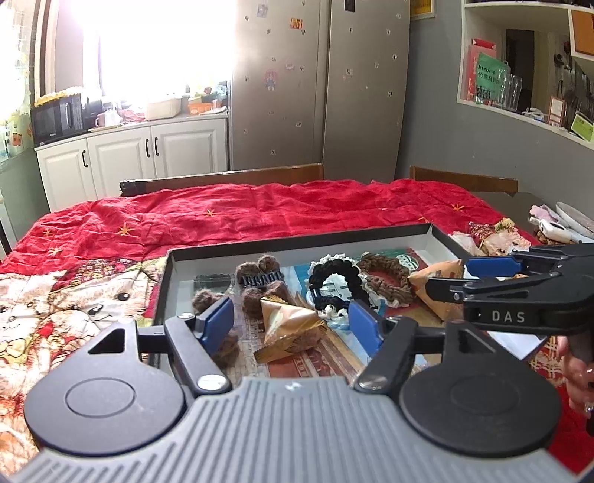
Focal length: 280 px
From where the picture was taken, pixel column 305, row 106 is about 120.8 centimetres away.
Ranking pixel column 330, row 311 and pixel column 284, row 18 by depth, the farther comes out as pixel column 284, row 18.
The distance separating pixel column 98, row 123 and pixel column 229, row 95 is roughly 98.8 centimetres.
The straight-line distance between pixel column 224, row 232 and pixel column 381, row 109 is 126.9 centimetres.
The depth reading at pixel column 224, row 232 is 36.5 centimetres.
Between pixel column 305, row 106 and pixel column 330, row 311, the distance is 119.7 centimetres.
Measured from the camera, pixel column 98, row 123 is 134.0 centimetres away.
